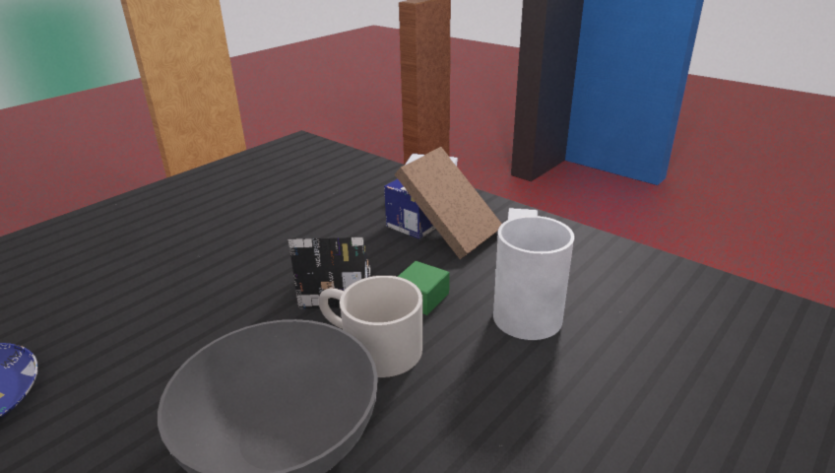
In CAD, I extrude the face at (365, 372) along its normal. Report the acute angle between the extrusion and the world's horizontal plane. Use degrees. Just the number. 17
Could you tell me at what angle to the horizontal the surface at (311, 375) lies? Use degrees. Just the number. 44
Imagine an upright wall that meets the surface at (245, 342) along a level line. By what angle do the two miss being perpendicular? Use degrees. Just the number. 75
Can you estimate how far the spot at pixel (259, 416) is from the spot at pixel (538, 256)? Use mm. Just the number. 311
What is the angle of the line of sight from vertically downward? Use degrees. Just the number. 60
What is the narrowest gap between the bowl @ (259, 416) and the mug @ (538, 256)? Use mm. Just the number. 173
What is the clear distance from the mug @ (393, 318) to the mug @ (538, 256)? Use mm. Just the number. 90
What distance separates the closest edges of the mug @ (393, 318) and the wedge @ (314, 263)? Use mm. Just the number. 36
